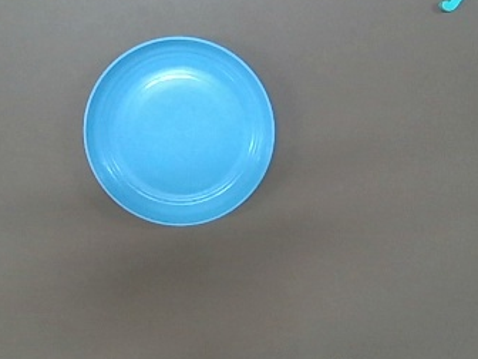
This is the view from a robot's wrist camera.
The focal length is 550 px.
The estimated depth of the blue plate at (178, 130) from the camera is 588 mm.
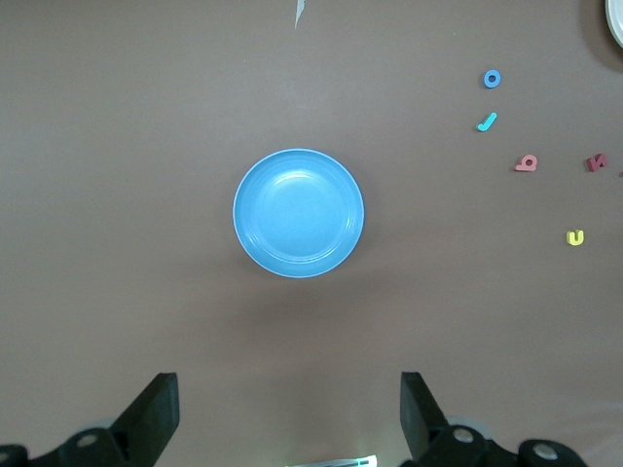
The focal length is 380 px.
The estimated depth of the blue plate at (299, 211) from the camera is 587 mm.
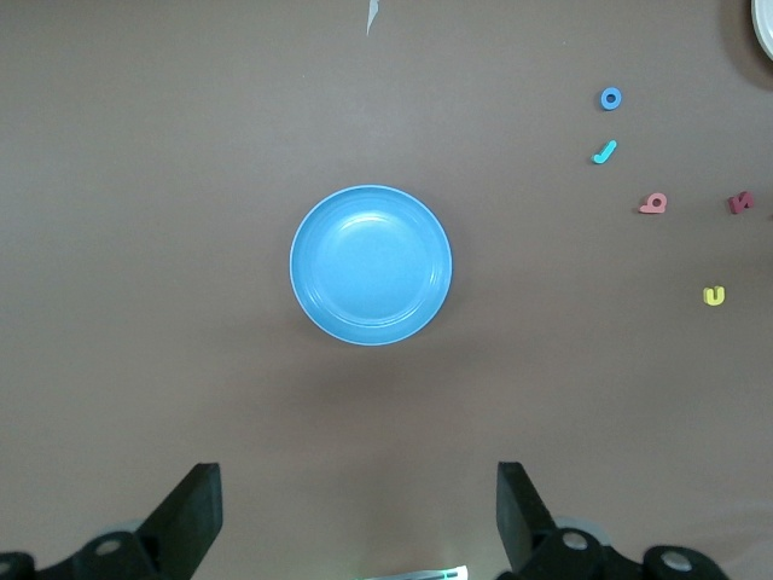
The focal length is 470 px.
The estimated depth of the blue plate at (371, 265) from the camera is 588 mm.
